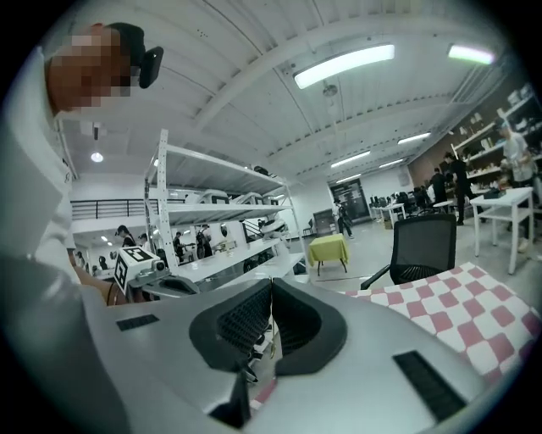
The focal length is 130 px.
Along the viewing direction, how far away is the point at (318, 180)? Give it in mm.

The depth is 5090 mm.

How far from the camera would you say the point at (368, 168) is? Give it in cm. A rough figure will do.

Depth: 463 cm.

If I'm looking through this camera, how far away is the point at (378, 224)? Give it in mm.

The point at (378, 224) sits about 4833 mm away.

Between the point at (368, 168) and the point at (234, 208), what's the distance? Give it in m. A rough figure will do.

Close to 6.15 m.

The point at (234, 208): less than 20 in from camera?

Nope

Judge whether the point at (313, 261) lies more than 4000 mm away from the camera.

Nope

